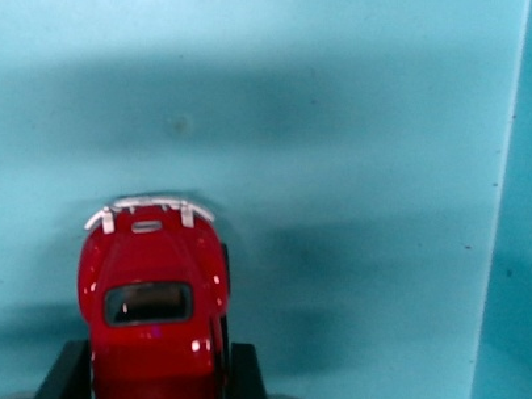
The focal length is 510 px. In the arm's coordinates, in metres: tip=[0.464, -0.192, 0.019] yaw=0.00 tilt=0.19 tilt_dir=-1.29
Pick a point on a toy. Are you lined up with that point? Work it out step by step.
Toy: at (154, 264)
Where the gripper would land: (162, 373)
Error right in the picture ≈ -0.001 m
Error up in the picture ≈ 0.041 m
Picture right, in the arm's axes = (cos(yaw), sin(yaw)) = (cos(0.00), sin(0.00)) = (1.000, 0.000)
Picture up, in the arm's axes = (-sin(yaw), cos(yaw)) = (0.000, 1.000)
Move = error right · picture right + error up · picture up = -0.001 · (1.000, 0.000) + 0.041 · (0.000, 1.000) = (-0.001, 0.041) m
Goal = tip + move = (0.464, -0.192) + (-0.001, 0.041) = (0.463, -0.151) m
Length of the move = √((-0.001)² + 0.041²) = 0.041 m
Lined up (within 0.02 m)? 0.041 ≥ 0.02, so no
